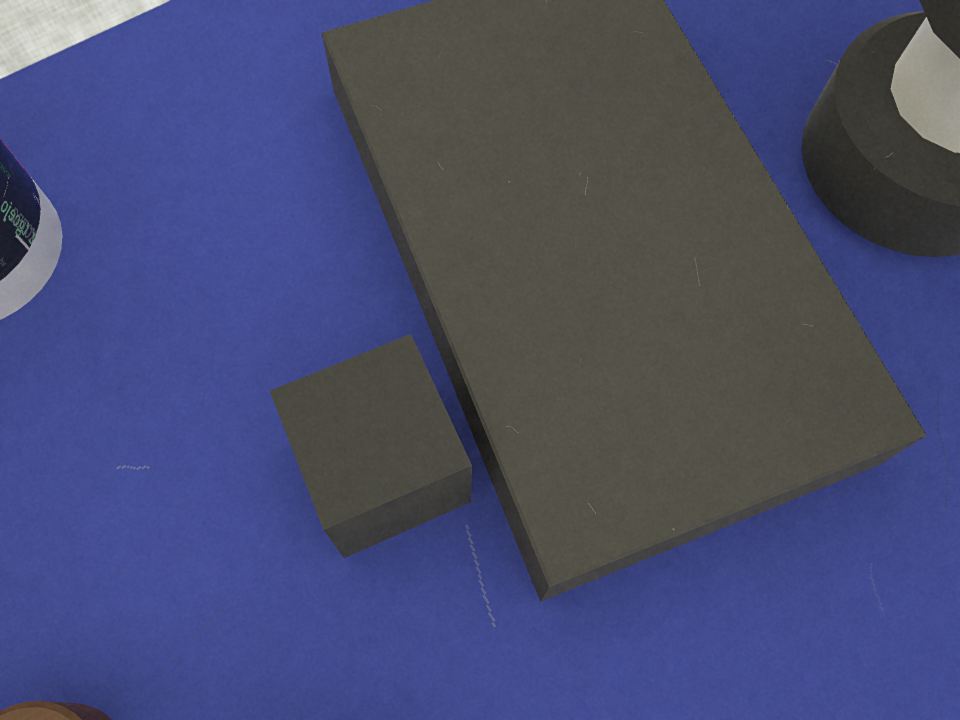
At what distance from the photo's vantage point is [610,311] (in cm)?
23.0

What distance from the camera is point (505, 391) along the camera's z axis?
0.222 m

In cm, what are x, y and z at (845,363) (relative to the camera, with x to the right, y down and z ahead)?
(9.3, 0.1, 22.6)

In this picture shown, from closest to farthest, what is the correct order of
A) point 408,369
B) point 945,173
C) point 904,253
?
1. point 408,369
2. point 945,173
3. point 904,253

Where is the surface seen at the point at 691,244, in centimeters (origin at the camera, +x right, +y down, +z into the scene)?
(5.7, -3.1, 23.8)

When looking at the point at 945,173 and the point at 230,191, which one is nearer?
the point at 945,173

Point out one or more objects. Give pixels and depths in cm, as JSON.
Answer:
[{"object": "box", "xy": [608, 276], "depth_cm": 23.4}]

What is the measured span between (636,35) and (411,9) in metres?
0.068

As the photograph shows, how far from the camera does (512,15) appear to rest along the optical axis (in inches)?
10.54

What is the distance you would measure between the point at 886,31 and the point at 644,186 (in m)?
0.088

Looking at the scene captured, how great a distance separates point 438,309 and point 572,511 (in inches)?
2.44

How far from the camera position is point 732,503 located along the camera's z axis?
21.2 cm

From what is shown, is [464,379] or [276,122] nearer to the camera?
[464,379]

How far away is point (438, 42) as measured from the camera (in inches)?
10.36

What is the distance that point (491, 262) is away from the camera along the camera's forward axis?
0.772ft

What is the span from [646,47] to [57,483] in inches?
8.17

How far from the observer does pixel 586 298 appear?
0.761 feet

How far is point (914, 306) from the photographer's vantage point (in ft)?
0.865
